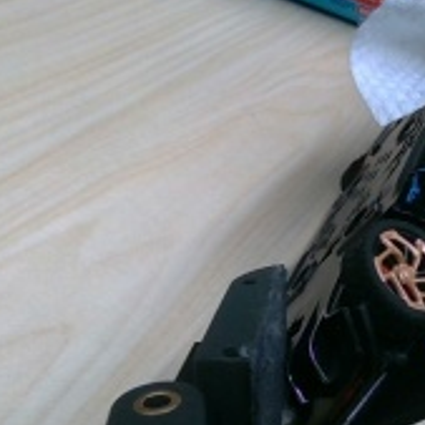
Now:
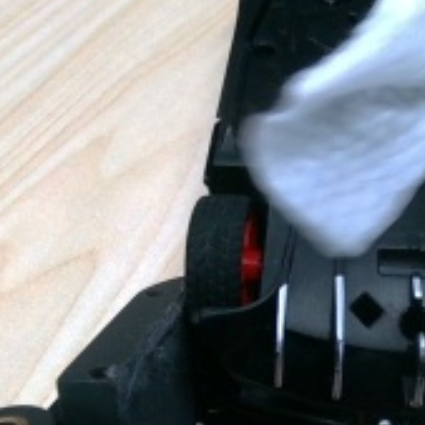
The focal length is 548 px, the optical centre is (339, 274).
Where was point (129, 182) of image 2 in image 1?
[106, 270]
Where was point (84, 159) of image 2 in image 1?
[65, 241]
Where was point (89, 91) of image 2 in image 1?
[74, 181]
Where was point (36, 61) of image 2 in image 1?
[25, 142]
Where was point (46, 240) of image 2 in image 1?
[22, 308]
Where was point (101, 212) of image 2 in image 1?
[78, 292]
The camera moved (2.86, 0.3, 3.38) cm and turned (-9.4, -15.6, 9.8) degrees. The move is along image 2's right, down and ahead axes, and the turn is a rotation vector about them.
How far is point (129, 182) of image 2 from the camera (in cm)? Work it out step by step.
Same point in image 1: (106, 270)
Lens distortion: small
With the camera's turn undone = (106, 270) rotated by (9.4, 15.6, -9.8) degrees = (261, 208)
Parallax in x = 261 - 129 = 132 px
Pixels from centre = 261 - 339 = -78 px
Depth = (focal length * move right - pixels from centre * move ahead) / parallax = (548 * 2.86 - (-78) * 3.38) / 132 = (1567.28 - (-263.64)) / 132 = 1830.92 / 132 = 13.9 cm
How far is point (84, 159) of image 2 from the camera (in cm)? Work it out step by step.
Same point in image 1: (65, 241)
Lens distortion: small
With the camera's turn undone = (65, 241) rotated by (9.4, 15.6, -9.8) degrees = (221, 188)
Parallax in x = 221 - 84 = 137 px
Pixels from centre = 221 - 339 = -118 px
Depth = (focal length * move right - pixels from centre * move ahead) / parallax = (548 * 2.86 - (-118) * 3.38) / 137 = (1567.28 - (-398.84)) / 137 = 1966.12 / 137 = 14.4 cm
